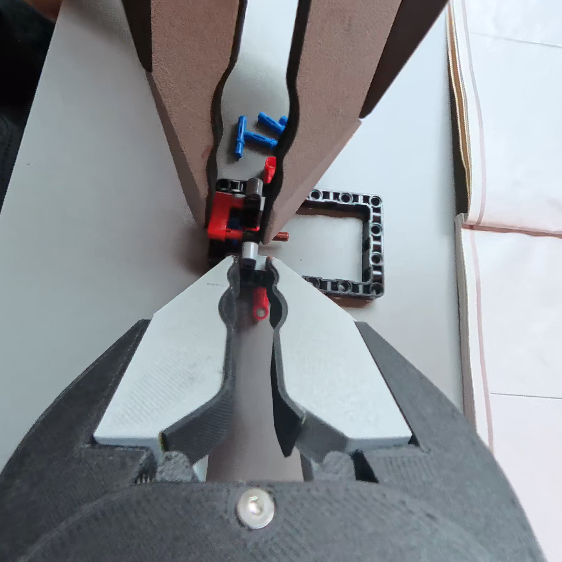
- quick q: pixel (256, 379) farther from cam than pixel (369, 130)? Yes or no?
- no
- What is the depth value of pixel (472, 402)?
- 15.8 cm
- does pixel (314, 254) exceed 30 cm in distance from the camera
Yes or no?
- no
